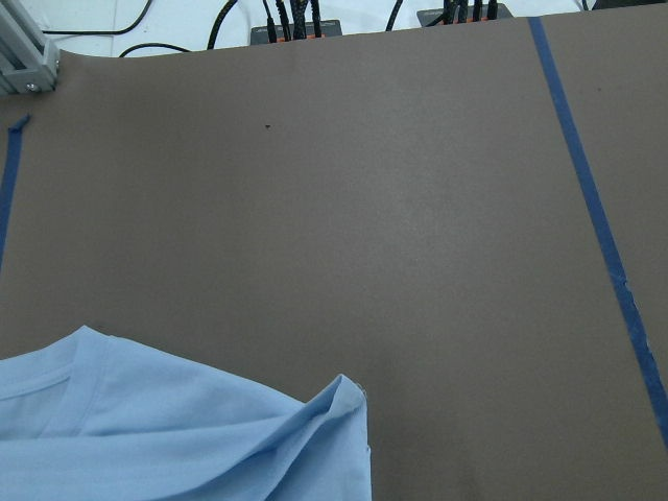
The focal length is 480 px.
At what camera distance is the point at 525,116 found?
35.2 centimetres

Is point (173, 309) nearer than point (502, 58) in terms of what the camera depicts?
Yes

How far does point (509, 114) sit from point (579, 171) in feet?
0.211

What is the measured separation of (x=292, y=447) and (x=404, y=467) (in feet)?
0.205

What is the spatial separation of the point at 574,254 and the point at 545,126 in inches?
3.90

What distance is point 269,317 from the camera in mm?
300

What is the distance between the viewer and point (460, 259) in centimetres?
31.1

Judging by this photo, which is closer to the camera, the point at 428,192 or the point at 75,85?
the point at 428,192

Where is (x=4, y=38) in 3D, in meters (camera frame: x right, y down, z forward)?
(-0.219, -0.140, 0.318)

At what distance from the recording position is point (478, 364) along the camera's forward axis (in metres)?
0.285

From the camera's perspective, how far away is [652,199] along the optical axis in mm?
324

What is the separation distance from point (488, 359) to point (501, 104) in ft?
0.619

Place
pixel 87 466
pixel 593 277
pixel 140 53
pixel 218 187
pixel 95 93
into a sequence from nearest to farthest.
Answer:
pixel 87 466 → pixel 593 277 → pixel 218 187 → pixel 95 93 → pixel 140 53

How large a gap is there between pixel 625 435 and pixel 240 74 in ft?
1.155

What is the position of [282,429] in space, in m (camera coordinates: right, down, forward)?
(-0.029, 0.100, 0.266)

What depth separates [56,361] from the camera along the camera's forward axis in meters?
0.292

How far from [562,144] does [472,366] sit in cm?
17.4

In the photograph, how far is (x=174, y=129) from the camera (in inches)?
14.02

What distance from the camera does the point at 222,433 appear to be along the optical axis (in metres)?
0.272

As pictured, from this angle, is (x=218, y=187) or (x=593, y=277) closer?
(x=593, y=277)

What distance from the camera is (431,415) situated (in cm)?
27.5

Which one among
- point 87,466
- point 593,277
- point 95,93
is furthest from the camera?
point 95,93

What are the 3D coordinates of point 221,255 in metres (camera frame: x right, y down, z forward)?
(-0.074, 0.004, 0.317)
